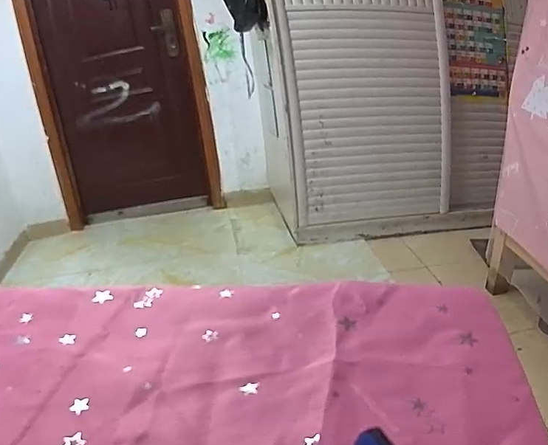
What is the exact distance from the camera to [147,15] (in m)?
2.187

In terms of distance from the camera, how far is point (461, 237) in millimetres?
2075

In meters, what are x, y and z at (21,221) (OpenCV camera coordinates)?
(-1.472, -0.052, 2.403)

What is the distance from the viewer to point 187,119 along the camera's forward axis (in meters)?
2.419

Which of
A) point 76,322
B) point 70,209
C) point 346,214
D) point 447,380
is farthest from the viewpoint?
point 70,209

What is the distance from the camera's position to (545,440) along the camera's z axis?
18.2 cm

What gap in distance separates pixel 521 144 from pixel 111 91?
1.975 m

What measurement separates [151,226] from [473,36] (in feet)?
6.395

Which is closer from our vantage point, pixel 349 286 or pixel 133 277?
pixel 349 286

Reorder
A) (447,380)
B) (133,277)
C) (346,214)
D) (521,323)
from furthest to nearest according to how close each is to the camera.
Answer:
(346,214) → (133,277) → (521,323) → (447,380)

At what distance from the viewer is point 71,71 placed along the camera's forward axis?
2212 mm

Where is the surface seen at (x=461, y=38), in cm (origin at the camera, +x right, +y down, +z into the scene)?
(90.4, -87.7, 187.6)

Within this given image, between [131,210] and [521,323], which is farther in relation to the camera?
[131,210]

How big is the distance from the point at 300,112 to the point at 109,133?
112.8 centimetres

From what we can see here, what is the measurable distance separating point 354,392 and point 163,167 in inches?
94.46

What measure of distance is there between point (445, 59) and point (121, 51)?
63.36 inches

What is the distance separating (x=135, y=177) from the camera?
249.1 centimetres

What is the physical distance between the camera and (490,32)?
6.195ft

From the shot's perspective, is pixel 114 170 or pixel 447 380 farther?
pixel 114 170

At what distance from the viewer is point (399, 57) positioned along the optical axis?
6.009 ft

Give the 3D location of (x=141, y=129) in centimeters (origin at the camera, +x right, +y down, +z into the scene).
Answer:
(-70.1, -52.8, 240.1)

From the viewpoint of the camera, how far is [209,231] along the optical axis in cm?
229.7

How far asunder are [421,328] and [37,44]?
247.4cm
